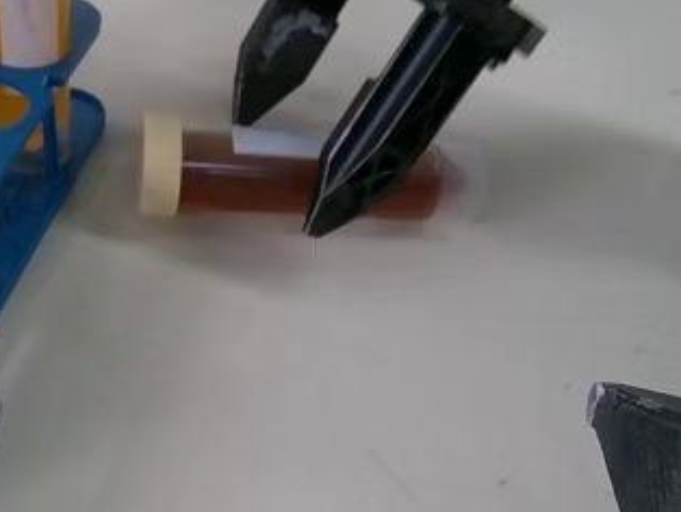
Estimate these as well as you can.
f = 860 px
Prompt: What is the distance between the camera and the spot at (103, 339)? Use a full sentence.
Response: Relative to the camera, the spot at (103, 339) sits at a depth of 25.2 centimeters.

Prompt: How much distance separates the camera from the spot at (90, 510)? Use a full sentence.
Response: The range from the camera to the spot at (90, 510) is 21.0 centimeters.

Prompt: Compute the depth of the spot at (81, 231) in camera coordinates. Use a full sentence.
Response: Seen from the camera, the spot at (81, 231) lies at a depth of 28.3 centimeters.

